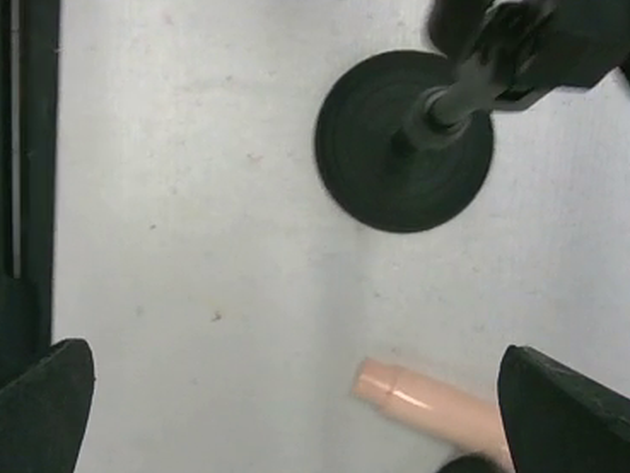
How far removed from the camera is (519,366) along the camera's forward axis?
13.5cm

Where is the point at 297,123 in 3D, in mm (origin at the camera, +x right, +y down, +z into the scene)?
(-11, -69, 421)

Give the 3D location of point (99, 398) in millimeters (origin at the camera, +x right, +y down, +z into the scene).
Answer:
(-140, 106, 431)

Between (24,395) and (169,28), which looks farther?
(169,28)

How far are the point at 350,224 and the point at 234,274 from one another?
8.0 centimetres

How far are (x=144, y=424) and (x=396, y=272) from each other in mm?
191

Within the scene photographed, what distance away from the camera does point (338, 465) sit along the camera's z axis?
430mm

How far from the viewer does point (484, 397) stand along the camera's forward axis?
42.7 centimetres

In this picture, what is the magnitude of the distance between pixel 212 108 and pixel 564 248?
23.6 cm

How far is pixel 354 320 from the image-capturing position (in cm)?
42.6

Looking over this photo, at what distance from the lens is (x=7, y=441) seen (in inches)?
4.12

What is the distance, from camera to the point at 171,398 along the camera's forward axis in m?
0.43

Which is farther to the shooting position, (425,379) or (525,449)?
(425,379)

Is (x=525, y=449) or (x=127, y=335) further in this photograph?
(x=127, y=335)

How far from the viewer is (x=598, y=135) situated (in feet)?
1.38

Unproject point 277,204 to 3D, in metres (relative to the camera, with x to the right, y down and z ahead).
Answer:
(-0.024, -0.020, 0.423)

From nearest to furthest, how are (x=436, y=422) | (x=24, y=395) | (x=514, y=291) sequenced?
1. (x=24, y=395)
2. (x=436, y=422)
3. (x=514, y=291)

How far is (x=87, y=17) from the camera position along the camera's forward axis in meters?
0.42

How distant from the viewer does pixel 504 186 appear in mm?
421

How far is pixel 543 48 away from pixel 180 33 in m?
0.34

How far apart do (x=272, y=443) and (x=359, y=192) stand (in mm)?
171

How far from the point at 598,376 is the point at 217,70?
30.8 centimetres

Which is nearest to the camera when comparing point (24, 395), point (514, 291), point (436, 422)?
point (24, 395)
